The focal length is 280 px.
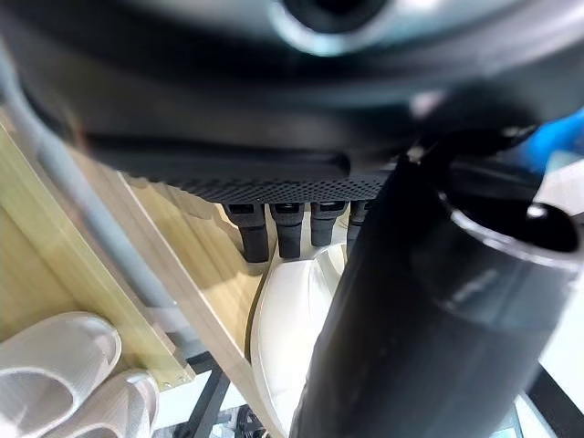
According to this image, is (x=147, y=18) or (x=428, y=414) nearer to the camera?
(x=147, y=18)

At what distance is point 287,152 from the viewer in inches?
2.38

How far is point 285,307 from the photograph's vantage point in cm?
14.9

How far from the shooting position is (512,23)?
0.04 meters

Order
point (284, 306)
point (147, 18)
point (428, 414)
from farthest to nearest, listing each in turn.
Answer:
point (284, 306) > point (428, 414) > point (147, 18)

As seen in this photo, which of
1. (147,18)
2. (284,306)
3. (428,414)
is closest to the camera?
(147,18)

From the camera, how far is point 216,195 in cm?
8.6

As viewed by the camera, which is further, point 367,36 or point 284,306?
point 284,306

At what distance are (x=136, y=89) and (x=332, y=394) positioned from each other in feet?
0.25

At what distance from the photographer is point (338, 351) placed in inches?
2.71

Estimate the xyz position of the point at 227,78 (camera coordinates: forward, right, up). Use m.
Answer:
(0.047, -0.013, 0.026)

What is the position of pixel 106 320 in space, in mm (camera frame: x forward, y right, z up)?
(383, -271, -122)

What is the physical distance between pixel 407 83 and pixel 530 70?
0.02 m

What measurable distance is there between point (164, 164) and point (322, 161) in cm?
3.5

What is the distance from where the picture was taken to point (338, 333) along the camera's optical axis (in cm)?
6.9

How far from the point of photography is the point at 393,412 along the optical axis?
6.2 centimetres

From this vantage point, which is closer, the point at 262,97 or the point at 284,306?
the point at 262,97

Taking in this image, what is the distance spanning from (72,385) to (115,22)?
0.43m

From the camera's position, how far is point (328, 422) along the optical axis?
72 millimetres

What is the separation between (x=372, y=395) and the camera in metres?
0.06

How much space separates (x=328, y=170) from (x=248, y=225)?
0.216 feet

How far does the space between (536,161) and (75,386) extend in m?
0.46

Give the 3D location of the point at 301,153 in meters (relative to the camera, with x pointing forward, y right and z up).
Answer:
(0.060, -0.001, 0.017)
